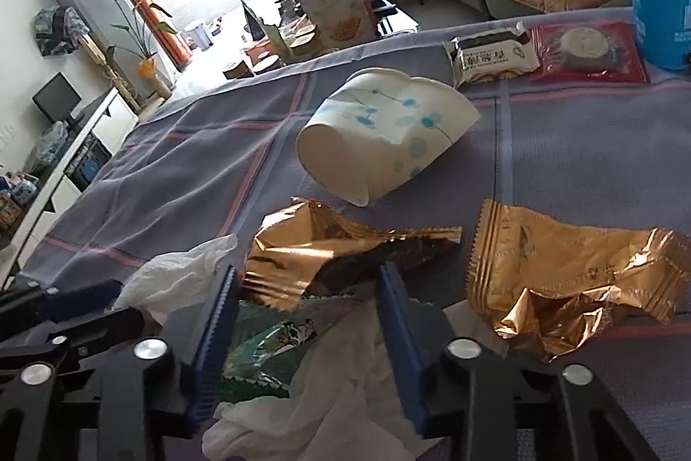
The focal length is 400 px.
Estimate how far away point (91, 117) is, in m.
2.390
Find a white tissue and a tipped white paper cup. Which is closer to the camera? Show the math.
White tissue: at (329, 432), depth ≈ 11.1 cm
Tipped white paper cup: at (382, 135), depth ≈ 18.5 cm
Depths: 11.1 < 18.5
Closer: white tissue
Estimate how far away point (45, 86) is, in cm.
234.3
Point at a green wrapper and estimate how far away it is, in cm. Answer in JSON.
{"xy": [265, 348], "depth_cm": 14.3}
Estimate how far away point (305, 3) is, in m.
1.062
